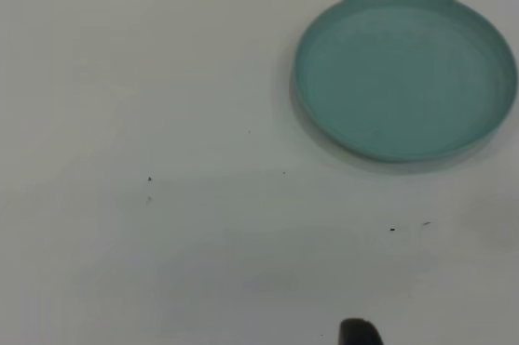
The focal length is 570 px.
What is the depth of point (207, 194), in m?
0.487
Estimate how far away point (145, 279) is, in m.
0.456
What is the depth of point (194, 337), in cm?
43.4
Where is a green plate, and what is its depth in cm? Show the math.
Location: (406, 79)
Edge pixels: (293, 81), (517, 81)
Size in pixels = 517 − 293 = 224 px
True size ≈ 19.7 cm
Distance from the camera = focal length × true size ÷ size in pixels = 570 × 19.7 ÷ 224 = 50.1 cm
